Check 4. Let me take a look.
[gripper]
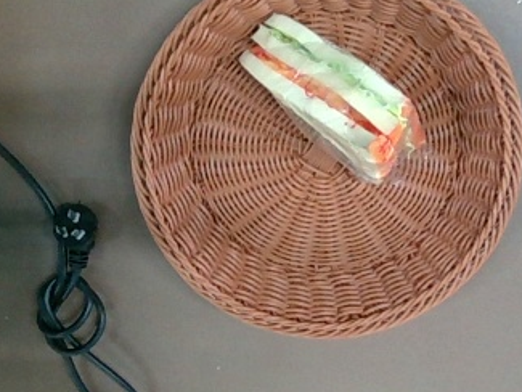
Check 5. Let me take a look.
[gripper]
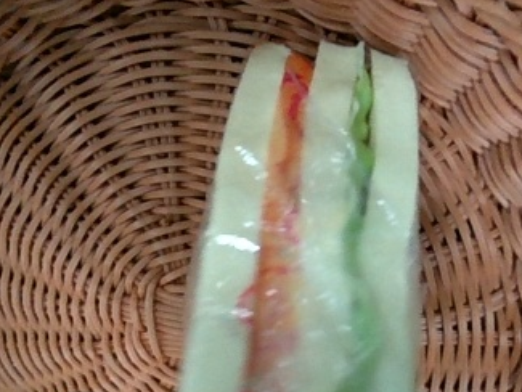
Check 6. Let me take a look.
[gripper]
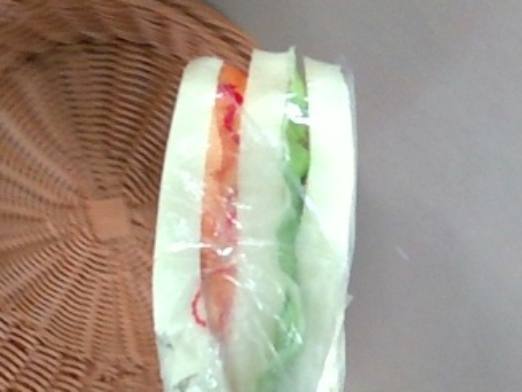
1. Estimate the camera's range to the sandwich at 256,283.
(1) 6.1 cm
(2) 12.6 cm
(2) 12.6 cm
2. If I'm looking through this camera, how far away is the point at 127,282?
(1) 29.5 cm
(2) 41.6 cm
(2) 41.6 cm
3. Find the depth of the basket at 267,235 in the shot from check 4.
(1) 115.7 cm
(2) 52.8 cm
(2) 52.8 cm
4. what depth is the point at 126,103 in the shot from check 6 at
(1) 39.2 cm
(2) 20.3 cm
(1) 39.2 cm
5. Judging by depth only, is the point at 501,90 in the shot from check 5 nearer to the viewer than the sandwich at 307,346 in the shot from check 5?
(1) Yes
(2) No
(2) No
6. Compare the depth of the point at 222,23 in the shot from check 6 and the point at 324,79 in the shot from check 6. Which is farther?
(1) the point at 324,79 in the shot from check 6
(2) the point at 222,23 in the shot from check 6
(2) the point at 222,23 in the shot from check 6
